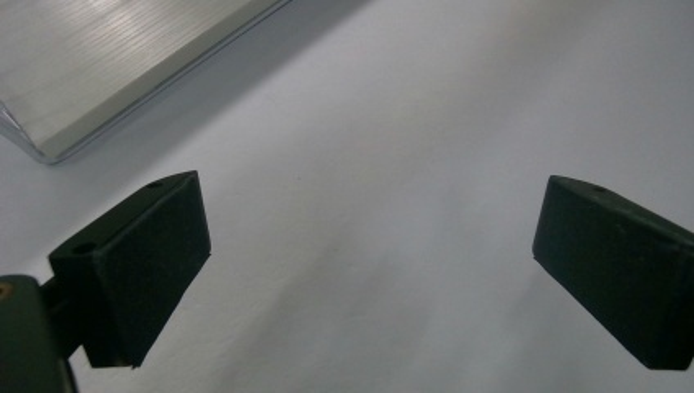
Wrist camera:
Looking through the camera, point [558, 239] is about 9 centimeters away.
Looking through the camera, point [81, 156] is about 18 centimeters away.
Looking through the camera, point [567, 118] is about 16 centimeters away.
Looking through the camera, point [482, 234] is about 14 centimeters away.
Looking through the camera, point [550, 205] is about 9 centimeters away.
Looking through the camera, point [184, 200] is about 8 centimeters away.
